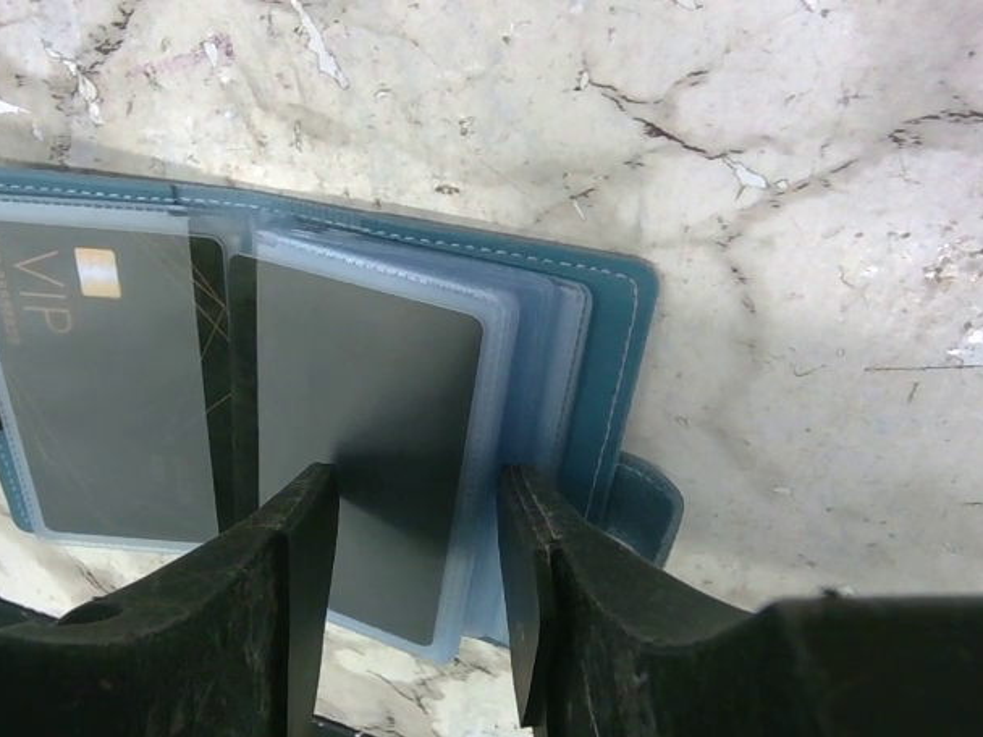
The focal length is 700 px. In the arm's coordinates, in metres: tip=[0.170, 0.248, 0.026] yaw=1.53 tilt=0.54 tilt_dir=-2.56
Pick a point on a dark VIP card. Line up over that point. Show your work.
Dark VIP card: pixel (105, 306)
Going straight down, the gripper lands at: (419, 478)
Offset right in the image ≈ -0.070 m
Offset up in the image ≈ 0.032 m
Image right, in the arm's axes = (cos(yaw), sin(yaw)) = (cos(1.53), sin(1.53)) = (0.041, 0.999)
Image up, in the arm's axes = (-sin(yaw), cos(yaw)) = (-0.999, 0.041)
Move = offset right * image right + offset up * image up = -0.070 * (0.041, 0.999) + 0.032 * (-0.999, 0.041) = (-0.035, -0.069) m
Goal = tip + move = (0.170, 0.248) + (-0.035, -0.069) = (0.135, 0.179) m
Length of the move = sqrt((-0.035)^2 + (-0.069)^2) = 0.077 m
Lined up already (within 0.02 m)? 0.077 >= 0.02, so no
